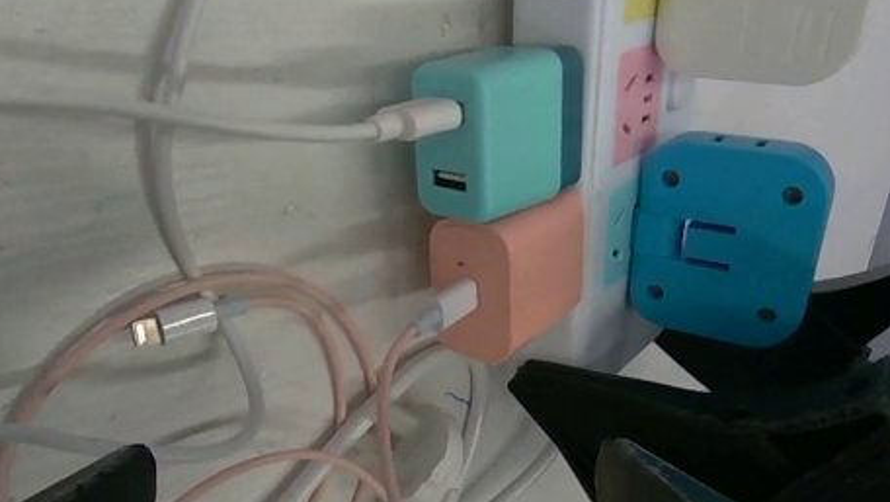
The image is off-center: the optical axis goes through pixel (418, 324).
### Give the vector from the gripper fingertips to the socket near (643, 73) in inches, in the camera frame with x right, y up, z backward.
[3.0, 4.0, -3.3]

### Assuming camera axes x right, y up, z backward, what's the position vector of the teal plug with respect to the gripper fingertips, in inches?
[1.0, 2.5, -2.0]

